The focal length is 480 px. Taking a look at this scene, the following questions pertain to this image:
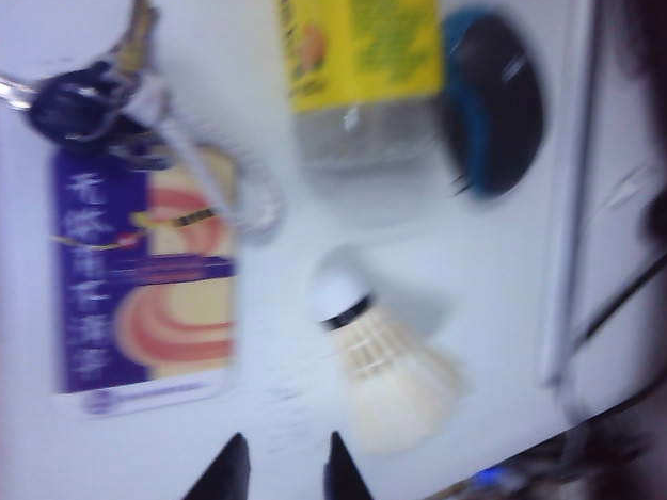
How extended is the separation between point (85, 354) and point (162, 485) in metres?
0.076

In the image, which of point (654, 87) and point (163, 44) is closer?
point (163, 44)

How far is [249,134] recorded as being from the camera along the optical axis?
0.709 ft

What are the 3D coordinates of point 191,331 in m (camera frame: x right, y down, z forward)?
(-0.062, 0.036, 0.214)

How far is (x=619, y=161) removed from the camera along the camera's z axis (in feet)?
1.127

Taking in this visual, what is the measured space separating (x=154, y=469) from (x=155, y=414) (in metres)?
0.027

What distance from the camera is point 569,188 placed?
32.0 centimetres

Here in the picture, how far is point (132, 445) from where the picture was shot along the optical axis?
0.707ft

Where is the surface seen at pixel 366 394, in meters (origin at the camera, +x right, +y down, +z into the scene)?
(0.016, 0.068, 0.228)

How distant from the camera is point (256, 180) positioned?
0.709 feet

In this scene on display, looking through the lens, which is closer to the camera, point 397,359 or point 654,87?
point 397,359

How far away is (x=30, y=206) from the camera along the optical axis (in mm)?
181

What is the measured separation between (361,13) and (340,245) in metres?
0.112

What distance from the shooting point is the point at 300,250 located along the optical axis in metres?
0.238

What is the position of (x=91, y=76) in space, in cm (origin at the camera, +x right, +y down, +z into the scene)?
(-8.0, -5.7, 16.1)

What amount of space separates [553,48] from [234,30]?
0.657 feet

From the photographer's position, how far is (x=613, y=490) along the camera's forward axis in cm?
44.4

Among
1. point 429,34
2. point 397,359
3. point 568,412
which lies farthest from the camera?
point 568,412

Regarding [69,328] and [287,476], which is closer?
[69,328]

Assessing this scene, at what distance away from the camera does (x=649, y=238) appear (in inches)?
14.76

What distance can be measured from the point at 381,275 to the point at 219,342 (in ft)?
0.307

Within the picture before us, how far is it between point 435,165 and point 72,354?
0.646 feet

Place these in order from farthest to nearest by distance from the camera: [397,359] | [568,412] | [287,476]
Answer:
[568,412] → [287,476] → [397,359]
